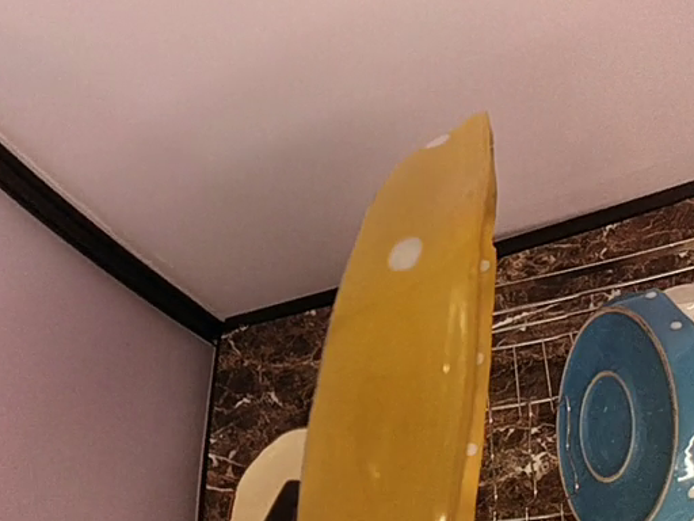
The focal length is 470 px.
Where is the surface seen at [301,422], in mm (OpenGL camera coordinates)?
(-53, -191, -526)

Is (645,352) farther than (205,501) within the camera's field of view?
No

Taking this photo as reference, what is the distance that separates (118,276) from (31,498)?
306 mm

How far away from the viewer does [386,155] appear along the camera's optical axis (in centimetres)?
45.2

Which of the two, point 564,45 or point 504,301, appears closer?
point 564,45

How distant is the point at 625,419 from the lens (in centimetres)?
25.9

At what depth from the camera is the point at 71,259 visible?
1.670 feet

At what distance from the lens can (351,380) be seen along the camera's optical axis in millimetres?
68

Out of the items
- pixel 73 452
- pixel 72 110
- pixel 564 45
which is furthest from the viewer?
pixel 73 452

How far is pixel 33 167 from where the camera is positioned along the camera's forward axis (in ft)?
1.45

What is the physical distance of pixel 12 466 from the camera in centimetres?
35.2

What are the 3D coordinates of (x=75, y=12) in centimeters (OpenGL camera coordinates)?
(-23.0, 20.8, -30.8)

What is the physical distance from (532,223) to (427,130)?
0.20 meters

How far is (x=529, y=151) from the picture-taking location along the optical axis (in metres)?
0.44

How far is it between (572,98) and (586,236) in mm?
171

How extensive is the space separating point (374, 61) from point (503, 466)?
1.269 feet

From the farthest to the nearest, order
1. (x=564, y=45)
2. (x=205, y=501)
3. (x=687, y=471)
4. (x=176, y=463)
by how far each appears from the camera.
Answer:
(x=176, y=463), (x=205, y=501), (x=564, y=45), (x=687, y=471)

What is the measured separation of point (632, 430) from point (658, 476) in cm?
4.1

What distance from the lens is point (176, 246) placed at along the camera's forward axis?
565mm

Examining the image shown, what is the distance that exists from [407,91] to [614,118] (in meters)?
0.22

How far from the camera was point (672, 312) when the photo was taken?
240 mm

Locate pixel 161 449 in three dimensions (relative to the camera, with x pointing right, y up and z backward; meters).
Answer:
(-0.245, -0.253, -0.552)

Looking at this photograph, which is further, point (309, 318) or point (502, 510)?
point (309, 318)
